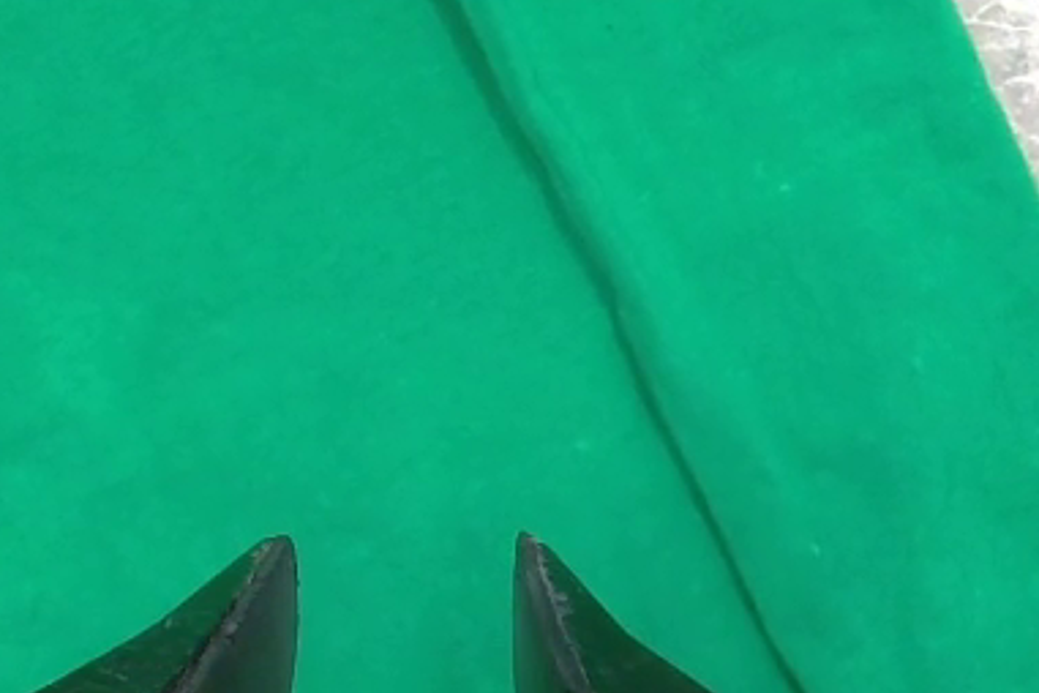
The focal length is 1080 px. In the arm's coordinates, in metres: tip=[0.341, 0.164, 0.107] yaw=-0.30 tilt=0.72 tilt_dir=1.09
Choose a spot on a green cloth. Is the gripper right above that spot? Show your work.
Green cloth: pixel (80, 192)
Spot straight below the gripper: (356, 448)
Error right in the picture ≈ -0.057 m
Error up in the picture ≈ 0.057 m
Picture right, in the arm's axes = (cos(yaw), sin(yaw)) = (cos(-0.30), sin(-0.30)) = (0.955, -0.296)
Picture up, in the arm's axes = (-sin(yaw), cos(yaw)) = (0.296, 0.955)
Move = error right × picture right + error up × picture up = -0.057 × (0.955, -0.296) + 0.057 × (0.296, 0.955) = (-0.038, 0.071) m
Target = tip + move = (0.341, 0.164) + (-0.038, 0.071) = (0.303, 0.235) m
Distance to move = √((-0.038)² + 0.071²) = 0.081 m
Lined up (within 0.02 m)? 0.081 ≥ 0.02, so no
